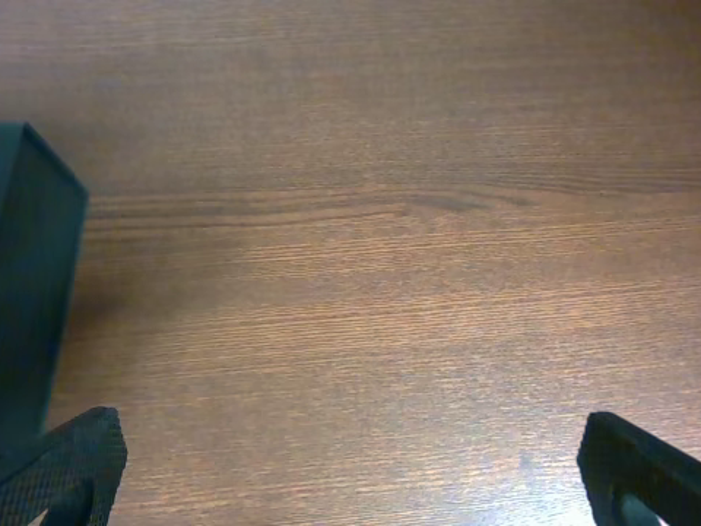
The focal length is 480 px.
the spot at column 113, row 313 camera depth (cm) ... 31
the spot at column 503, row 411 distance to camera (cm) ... 30
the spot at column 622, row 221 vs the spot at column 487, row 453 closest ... spot at column 487, row 453
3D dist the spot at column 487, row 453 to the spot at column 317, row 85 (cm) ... 31
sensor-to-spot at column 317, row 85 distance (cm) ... 39
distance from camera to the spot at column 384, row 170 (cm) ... 37
